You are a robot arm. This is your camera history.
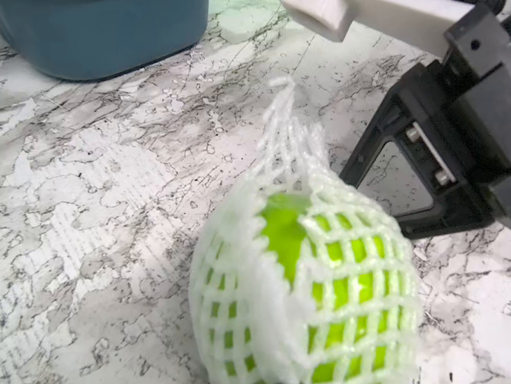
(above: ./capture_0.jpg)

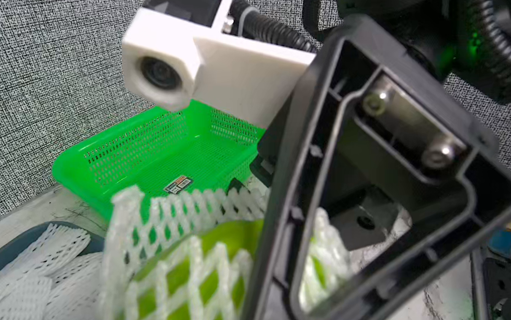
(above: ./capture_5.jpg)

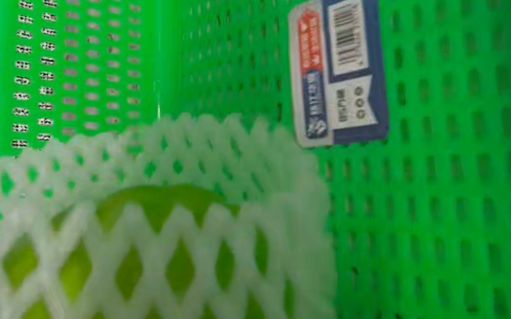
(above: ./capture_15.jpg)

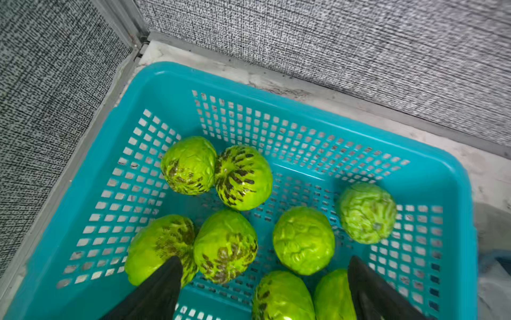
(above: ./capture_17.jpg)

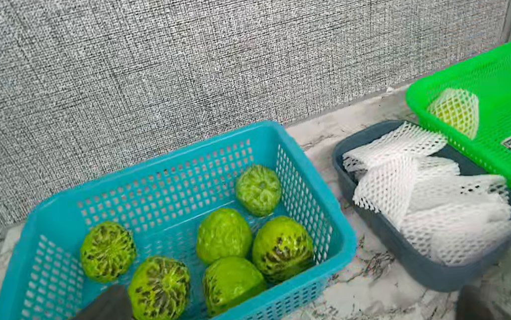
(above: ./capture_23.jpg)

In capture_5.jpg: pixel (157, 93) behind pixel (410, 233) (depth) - 49 millimetres
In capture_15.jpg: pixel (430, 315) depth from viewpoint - 145 millimetres
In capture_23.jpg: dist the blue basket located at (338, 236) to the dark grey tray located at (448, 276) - 126 millimetres
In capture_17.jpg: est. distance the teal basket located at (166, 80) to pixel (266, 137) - 126 millimetres
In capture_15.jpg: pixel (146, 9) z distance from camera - 228 millimetres
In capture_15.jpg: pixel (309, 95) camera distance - 167 millimetres
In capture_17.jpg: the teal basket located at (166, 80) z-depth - 187 millimetres
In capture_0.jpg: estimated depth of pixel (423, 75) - 137 millimetres
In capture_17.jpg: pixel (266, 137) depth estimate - 227 millimetres
